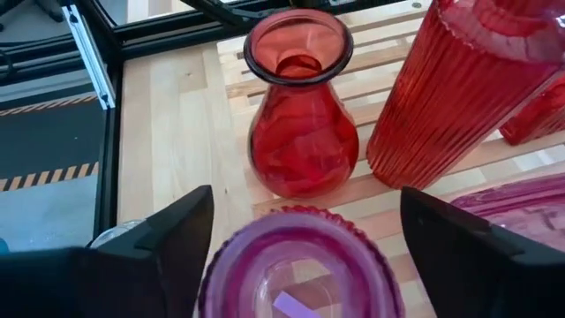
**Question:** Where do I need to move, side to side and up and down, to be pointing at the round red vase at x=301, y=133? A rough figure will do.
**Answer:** 0cm to the left, 2cm up.

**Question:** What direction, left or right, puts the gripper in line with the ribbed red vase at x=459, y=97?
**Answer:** Right.

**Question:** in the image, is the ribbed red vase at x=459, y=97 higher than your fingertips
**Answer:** Yes.

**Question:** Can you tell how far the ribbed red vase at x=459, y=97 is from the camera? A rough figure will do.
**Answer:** Approximately 12cm.

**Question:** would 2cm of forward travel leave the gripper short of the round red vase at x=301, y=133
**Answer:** Yes.

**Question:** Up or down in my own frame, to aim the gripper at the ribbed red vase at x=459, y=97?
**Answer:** Up.

